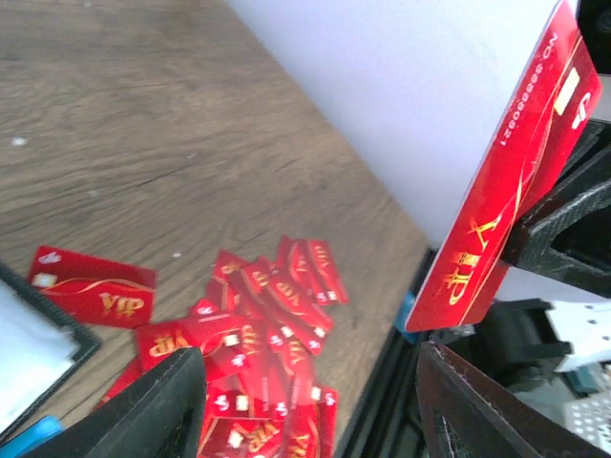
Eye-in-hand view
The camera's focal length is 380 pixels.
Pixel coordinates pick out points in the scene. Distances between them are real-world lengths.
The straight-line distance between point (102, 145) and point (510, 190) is 35.4cm.
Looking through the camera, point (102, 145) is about 34.7cm away.
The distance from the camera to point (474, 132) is 63.9cm.
